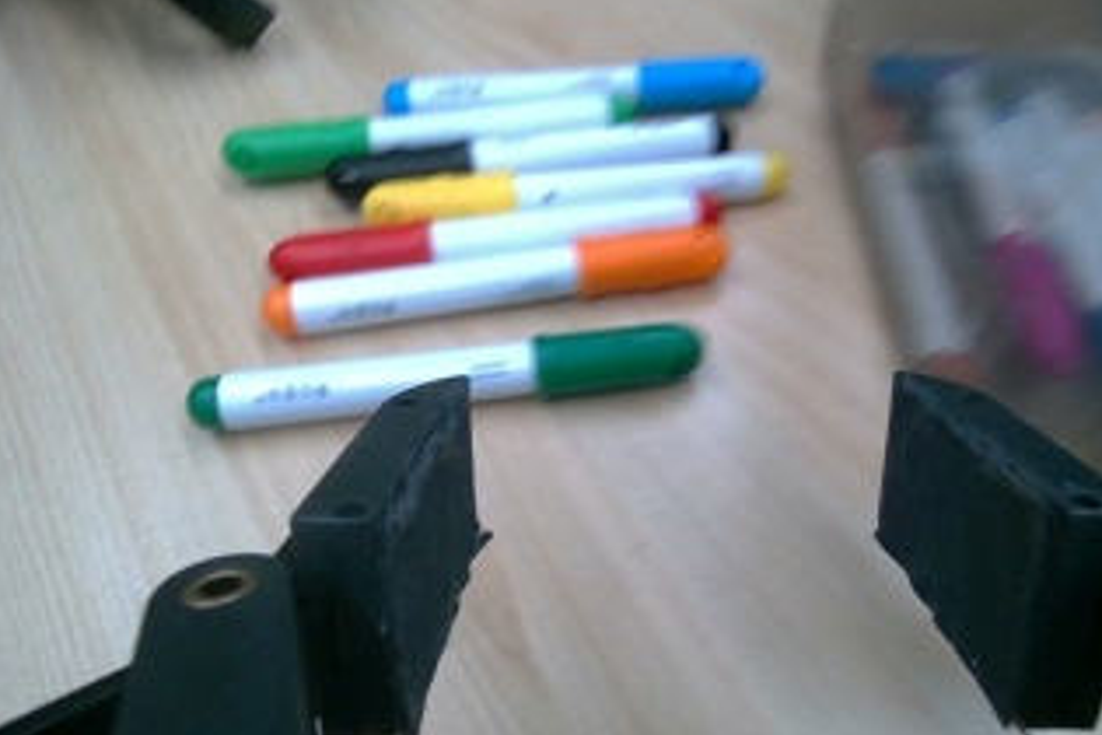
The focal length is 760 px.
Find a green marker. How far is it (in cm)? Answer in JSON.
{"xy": [281, 152], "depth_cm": 24.2}
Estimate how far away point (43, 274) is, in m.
0.227
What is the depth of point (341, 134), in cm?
24.5
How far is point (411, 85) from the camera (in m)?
0.260
